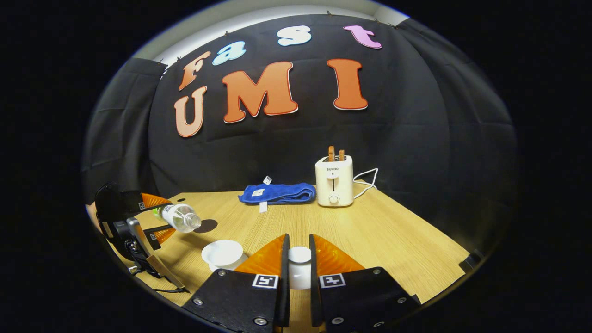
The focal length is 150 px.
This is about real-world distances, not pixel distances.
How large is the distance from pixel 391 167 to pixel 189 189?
1178 millimetres

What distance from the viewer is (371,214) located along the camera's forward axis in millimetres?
367

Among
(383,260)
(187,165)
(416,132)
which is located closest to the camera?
(383,260)

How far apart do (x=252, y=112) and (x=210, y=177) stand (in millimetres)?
472

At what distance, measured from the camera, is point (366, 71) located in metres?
0.472

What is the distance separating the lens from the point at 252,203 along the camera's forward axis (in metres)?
0.575

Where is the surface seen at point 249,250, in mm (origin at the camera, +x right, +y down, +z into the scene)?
(-110, 210, 282)

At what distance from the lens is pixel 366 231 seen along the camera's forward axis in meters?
0.293

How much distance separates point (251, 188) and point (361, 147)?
56.5cm

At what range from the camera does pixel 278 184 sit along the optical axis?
0.717 metres

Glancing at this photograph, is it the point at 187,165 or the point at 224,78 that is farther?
the point at 187,165

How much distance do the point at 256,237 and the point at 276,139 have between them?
469 millimetres

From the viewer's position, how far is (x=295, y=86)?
1.809 ft

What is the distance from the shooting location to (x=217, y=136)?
664 mm

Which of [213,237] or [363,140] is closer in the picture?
[213,237]

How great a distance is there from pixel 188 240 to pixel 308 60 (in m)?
0.921

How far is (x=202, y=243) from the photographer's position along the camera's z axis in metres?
0.295

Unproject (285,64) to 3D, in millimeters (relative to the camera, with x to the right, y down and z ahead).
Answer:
(-58, -566, 522)

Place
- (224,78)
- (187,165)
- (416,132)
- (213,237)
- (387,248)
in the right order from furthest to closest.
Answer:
(187,165)
(224,78)
(416,132)
(213,237)
(387,248)

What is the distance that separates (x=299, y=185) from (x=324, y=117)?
356mm

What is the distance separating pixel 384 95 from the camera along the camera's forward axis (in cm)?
49.4

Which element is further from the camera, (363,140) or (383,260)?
(363,140)

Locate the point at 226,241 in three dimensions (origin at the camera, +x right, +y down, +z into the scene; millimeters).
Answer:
(-142, 160, 238)
